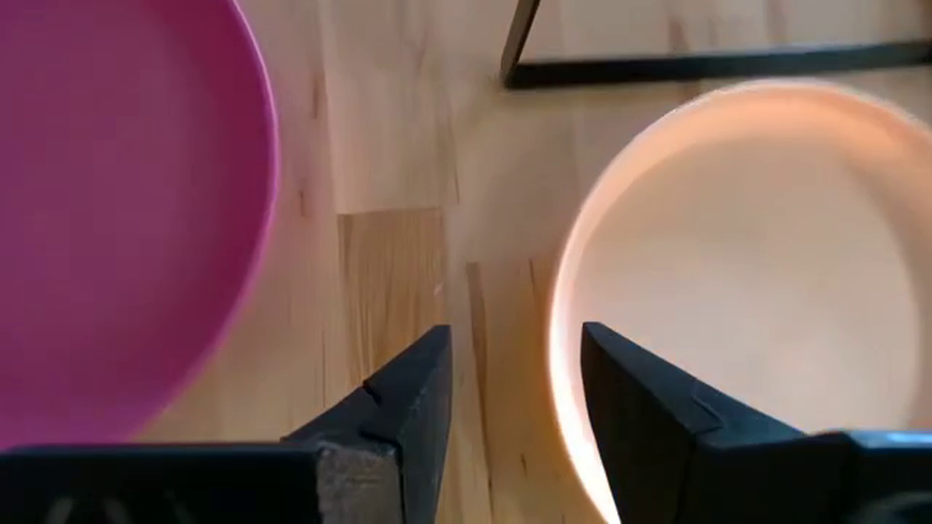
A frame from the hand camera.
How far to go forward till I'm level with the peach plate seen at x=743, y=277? Something like 76 mm.
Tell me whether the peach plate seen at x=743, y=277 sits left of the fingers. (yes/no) No.
